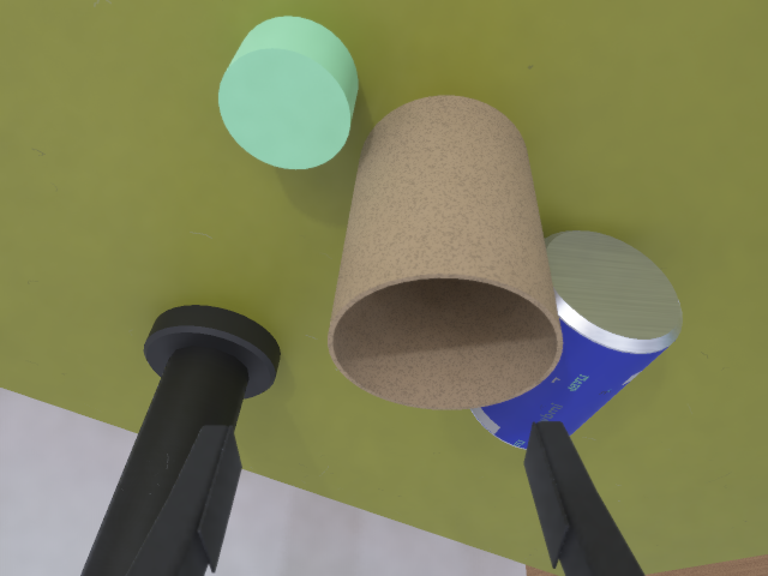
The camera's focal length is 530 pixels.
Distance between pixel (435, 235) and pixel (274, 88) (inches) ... 3.4
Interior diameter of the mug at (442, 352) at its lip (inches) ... 3.0
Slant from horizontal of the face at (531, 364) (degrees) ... 90
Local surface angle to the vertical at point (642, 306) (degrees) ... 0
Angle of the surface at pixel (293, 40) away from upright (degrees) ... 0
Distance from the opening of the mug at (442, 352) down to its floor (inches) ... 3.9
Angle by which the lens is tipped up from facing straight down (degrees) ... 49
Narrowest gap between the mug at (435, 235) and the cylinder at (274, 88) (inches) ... 0.5
